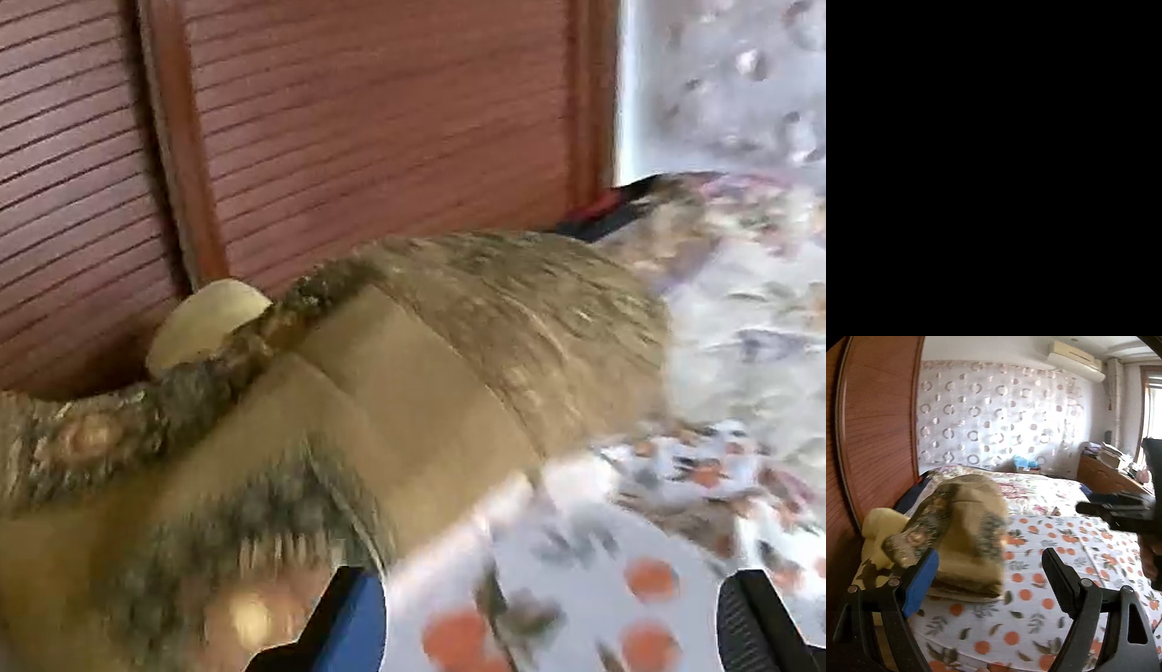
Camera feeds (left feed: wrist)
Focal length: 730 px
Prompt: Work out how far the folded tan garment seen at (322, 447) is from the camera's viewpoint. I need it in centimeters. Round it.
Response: approx. 27 centimeters

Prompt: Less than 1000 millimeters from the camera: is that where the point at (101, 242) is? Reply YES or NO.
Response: YES

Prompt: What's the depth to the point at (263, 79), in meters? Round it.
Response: approx. 0.74 meters

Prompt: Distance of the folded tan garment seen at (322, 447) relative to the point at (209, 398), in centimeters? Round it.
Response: approx. 9 centimeters

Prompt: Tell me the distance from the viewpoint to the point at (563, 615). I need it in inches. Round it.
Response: approx. 10 inches

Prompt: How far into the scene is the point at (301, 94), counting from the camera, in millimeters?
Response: approx. 786 millimeters

